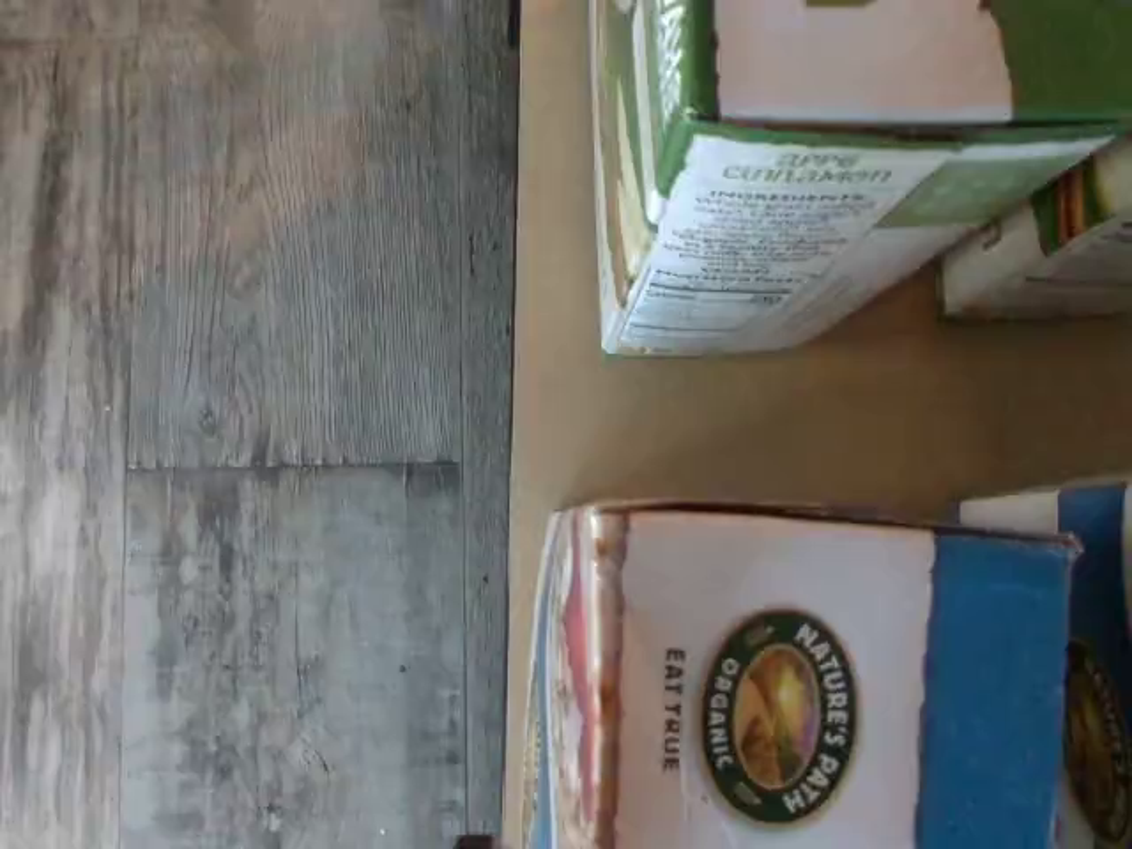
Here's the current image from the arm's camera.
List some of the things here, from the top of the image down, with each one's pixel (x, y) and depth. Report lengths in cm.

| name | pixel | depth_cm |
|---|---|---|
| green and white box | [766, 168] | 16.0 |
| green and white box | [1067, 252] | 26.8 |
| blue and white box | [703, 676] | 14.4 |

